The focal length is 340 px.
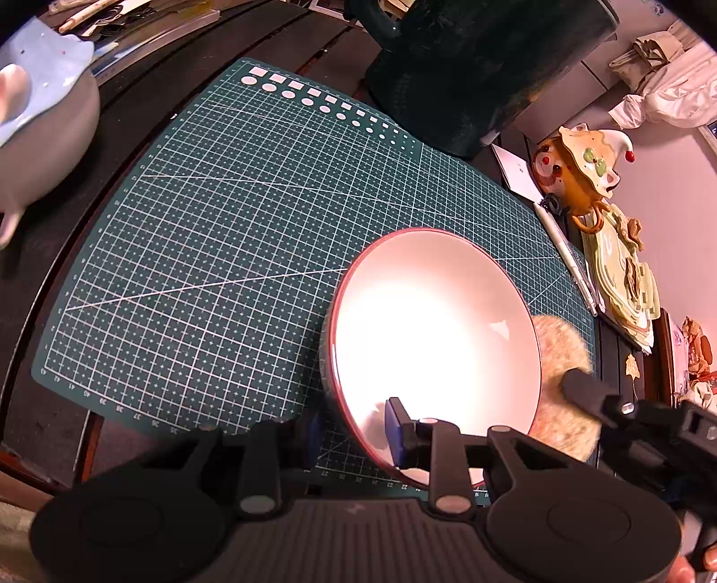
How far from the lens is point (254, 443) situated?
8.4cm

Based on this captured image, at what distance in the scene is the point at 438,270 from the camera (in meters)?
0.156

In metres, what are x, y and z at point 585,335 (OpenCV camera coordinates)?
(0.253, 0.009, 0.305)

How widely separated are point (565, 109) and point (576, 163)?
1559mm

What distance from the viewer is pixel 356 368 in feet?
0.464

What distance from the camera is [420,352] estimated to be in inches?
6.27

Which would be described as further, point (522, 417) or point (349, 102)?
point (349, 102)

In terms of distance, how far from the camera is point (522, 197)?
32.7 cm

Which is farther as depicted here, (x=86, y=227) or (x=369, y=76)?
(x=369, y=76)

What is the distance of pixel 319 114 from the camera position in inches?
9.16

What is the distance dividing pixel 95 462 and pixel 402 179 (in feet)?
0.925

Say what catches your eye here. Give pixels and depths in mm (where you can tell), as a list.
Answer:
- blue lid (53, 71)
- green cutting mat (215, 233): 173 mm
- dark green jug (474, 72): 203 mm
- orange figurine pot (578, 170): 296 mm
- round pale sponge (559, 354)
- white bowl (429, 332): 161 mm

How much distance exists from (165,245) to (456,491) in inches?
7.01

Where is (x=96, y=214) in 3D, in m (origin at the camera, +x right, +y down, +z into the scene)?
(-0.156, -0.067, 0.145)

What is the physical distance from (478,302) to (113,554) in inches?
6.85

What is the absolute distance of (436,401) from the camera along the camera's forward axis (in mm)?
158

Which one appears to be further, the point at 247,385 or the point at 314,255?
the point at 314,255

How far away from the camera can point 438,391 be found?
0.524 feet
